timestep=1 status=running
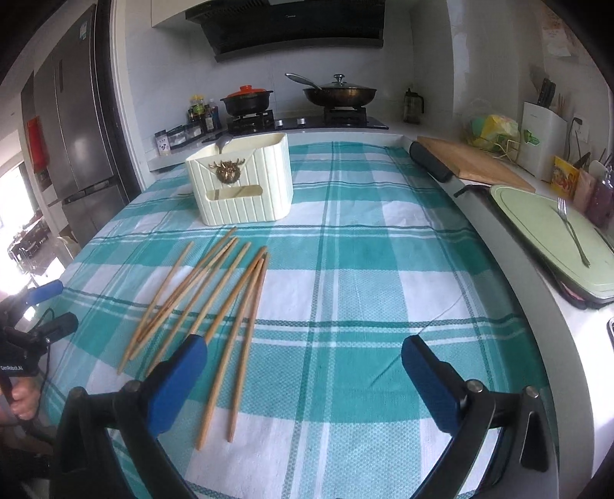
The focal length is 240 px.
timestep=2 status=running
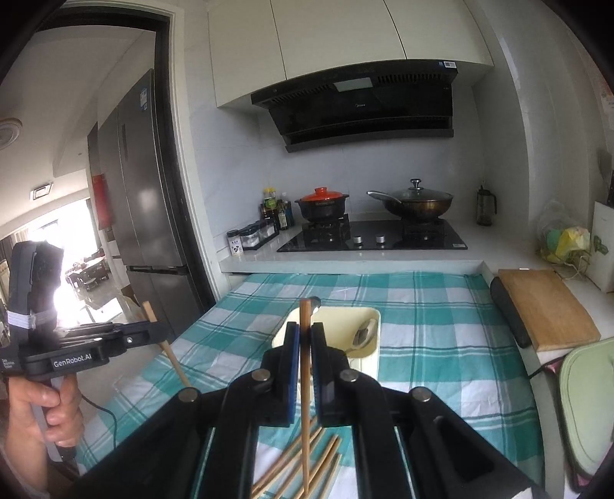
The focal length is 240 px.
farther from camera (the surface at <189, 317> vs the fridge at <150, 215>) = The surface at <189, 317>.
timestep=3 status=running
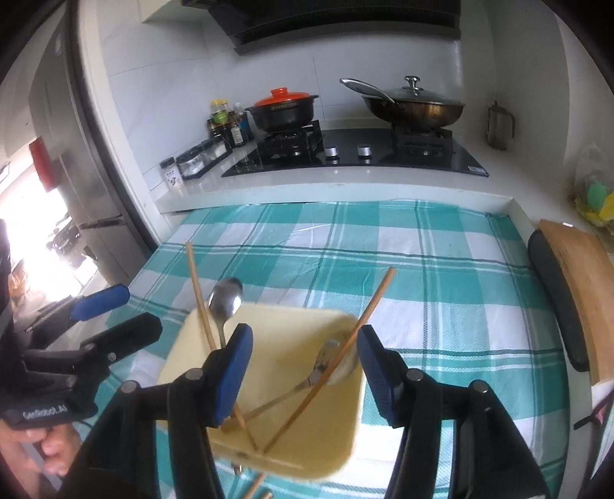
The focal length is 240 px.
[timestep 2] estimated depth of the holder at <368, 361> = 11.5 in.
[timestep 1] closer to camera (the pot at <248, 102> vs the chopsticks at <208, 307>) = The chopsticks.
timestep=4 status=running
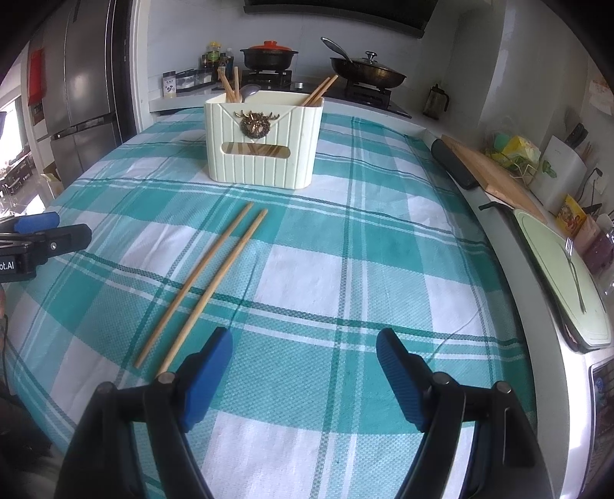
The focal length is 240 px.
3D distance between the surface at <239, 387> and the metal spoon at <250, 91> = 16.2 in.
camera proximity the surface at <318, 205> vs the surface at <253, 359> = The surface at <253, 359>.
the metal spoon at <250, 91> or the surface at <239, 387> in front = The surface at <239, 387>.
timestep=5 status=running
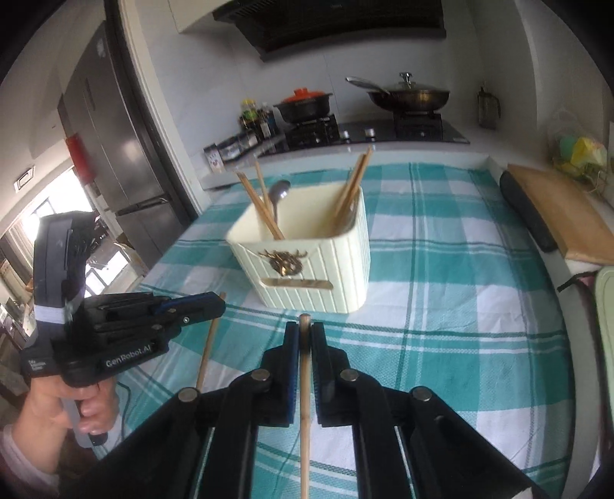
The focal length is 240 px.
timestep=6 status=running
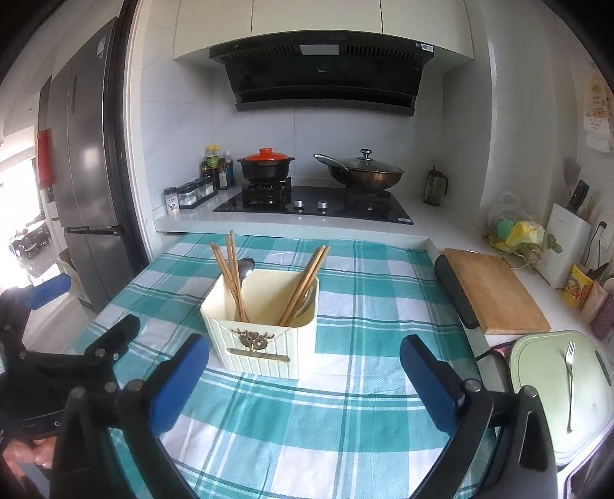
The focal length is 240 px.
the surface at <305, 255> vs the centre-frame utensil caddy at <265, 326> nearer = The centre-frame utensil caddy at <265, 326>.
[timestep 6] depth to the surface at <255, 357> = 12.8 in.
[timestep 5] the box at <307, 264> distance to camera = 10.0 in.
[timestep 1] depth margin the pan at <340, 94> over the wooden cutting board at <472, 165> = 14.7 in.
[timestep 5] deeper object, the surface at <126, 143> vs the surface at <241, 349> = The surface at <126, 143>.
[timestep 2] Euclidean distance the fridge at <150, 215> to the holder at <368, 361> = 46.0 in.
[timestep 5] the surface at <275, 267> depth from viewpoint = 10.6 in.
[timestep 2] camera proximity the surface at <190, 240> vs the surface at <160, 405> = The surface at <160, 405>.
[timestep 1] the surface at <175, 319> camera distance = 9.4 in.
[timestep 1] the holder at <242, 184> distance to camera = 13.1 in.
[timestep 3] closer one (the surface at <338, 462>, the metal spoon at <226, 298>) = The surface at <338, 462>.
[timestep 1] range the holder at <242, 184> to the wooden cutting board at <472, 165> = 17.3 in.
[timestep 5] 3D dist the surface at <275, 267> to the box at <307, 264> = 1.5 in.
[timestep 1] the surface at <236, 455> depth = 5.2 in.
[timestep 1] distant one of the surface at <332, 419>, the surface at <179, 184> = The surface at <179, 184>.
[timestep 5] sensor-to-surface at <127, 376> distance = 11.7 in.
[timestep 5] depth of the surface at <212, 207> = 28.1 in.
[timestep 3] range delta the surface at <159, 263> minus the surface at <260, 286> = 4.6 in.
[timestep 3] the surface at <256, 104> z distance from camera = 24.3 in.
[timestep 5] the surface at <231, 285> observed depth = 15.9 in.
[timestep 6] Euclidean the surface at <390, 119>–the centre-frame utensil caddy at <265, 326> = 45.8 in.
